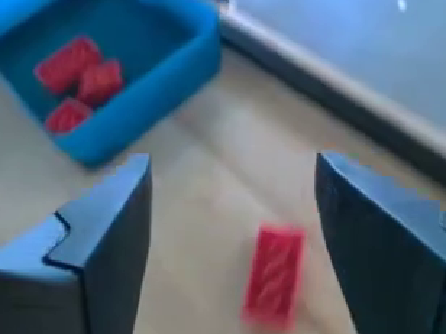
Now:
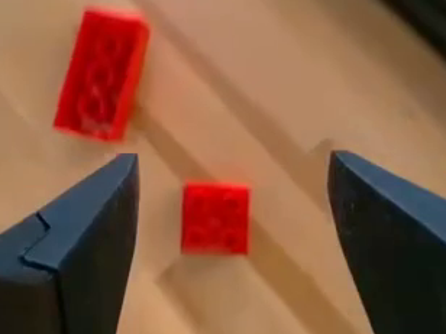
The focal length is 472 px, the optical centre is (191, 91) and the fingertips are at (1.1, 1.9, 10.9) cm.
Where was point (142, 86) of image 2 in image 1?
[303, 287]
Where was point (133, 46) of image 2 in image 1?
[297, 254]
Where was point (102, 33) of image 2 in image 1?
[272, 244]
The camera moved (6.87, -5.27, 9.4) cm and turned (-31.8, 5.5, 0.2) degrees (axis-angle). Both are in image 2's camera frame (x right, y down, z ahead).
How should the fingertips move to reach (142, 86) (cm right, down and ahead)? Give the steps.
In image 1: (303, 287)
Lens distortion: small
Without the rotation = (303, 287) rotated by (31.8, -5.5, -0.2) degrees = (250, 13)
Disparity in x = 250 - 142 = 108 px
Pixels from centre = 250 - 191 = 59 px
Depth = (focal length × move right - pixels from centre × move ahead) / disparity = (472 × 6.87 - 59 × 9.4) / 108 = (3242.64 - 554.6) / 108 = 2688.04 / 108 = 24.9 cm
Right of the camera = (x - centre x) × depth / focal length = (142 - 191) × 24.9 / 472 = -2.6 cm
Down from the camera = (y - centre y) × depth / focal length = (86 - 91) × 24.9 / 472 = -0.3 cm
From the fingertips = (right, down, depth) - fingertips = (-2.6, -0.3, 24.9) - (1.1, 1.9, 10.9) = (-3.7, -2.2, 14.0) cm
Between the fingers? no
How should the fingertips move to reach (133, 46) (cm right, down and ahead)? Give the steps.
In image 1: (297, 254)
Lens distortion: small
Without the rotation = (297, 254) rotated by (31.8, -5.5, -0.2) degrees = (247, -17)
Disparity in x = 247 - 133 = 114 px
Pixels from centre = 247 - 191 = 56 px
Depth = (focal length × move right - pixels from centre × move ahead) / disparity = (472 × 6.87 - 56 × 9.4) / 114 = (3242.64 - 526.4) / 114 = 2716.24 / 114 = 23.8 cm
Right of the camera = (x - centre x) × depth / focal length = (133 - 191) × 23.8 / 472 = -2.9 cm
Down from the camera = (y - centre y) × depth / focal length = (46 - 91) × 23.8 / 472 = -2.3 cm
From the fingertips = (right, down, depth) - fingertips = (-2.9, -2.3, 23.8) - (1.1, 1.9, 10.9) = (-4.0, -4.2, 12.9) cm
Between the fingers? no
